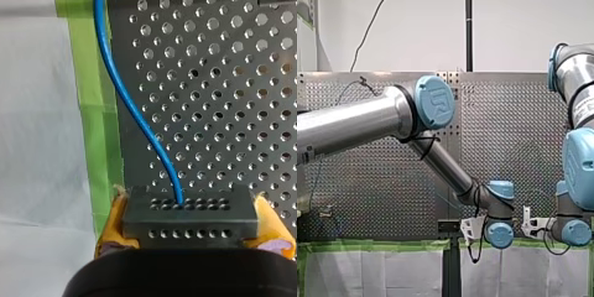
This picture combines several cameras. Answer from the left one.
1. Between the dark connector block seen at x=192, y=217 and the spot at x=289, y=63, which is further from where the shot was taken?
The spot at x=289, y=63.
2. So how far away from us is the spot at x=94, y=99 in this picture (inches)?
14.8 in.
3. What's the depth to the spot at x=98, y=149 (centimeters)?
39.5 cm.
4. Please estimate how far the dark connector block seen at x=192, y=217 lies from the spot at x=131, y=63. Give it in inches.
10.0 in.
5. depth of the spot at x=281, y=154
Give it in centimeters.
33.2 cm.
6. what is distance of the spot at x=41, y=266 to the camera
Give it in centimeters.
49.7 cm.
